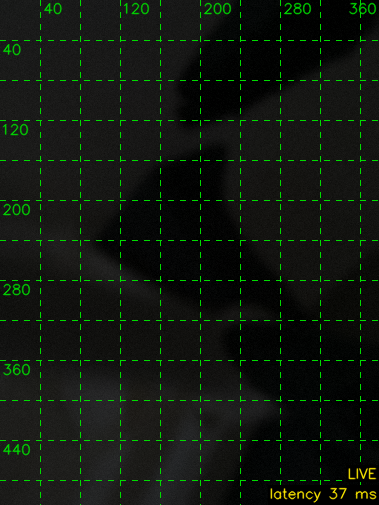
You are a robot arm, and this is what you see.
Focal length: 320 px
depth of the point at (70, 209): 350 mm
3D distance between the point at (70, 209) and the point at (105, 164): 64 mm
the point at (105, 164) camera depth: 337 mm
